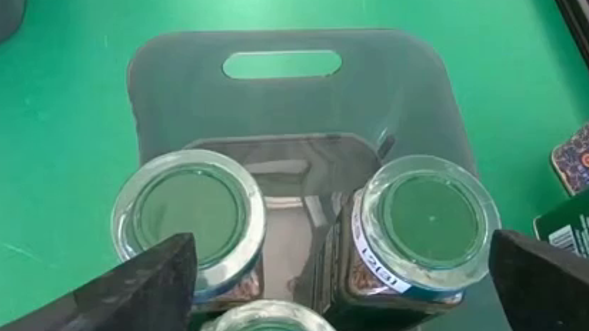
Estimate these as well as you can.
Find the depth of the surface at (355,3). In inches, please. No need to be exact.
13
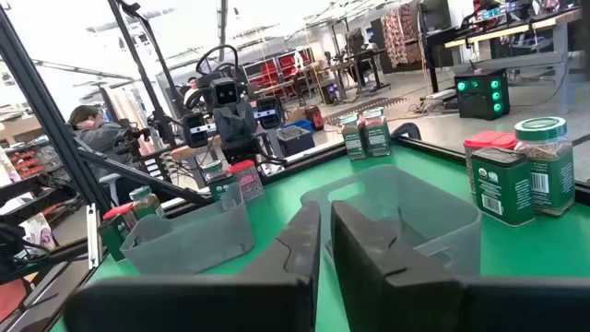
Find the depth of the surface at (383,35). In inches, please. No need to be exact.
171
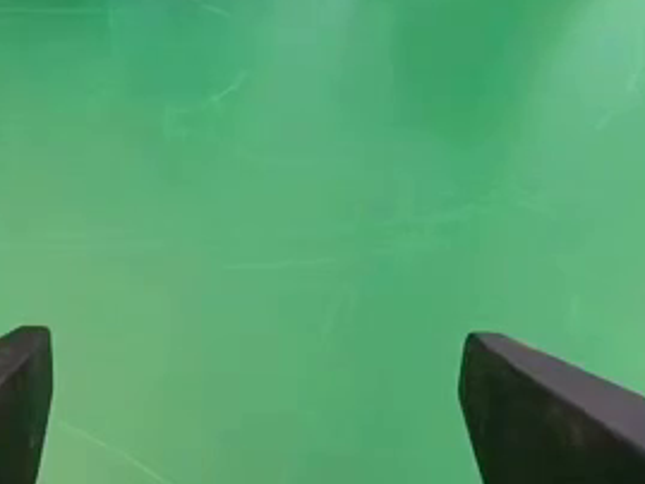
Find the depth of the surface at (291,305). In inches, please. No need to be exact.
10
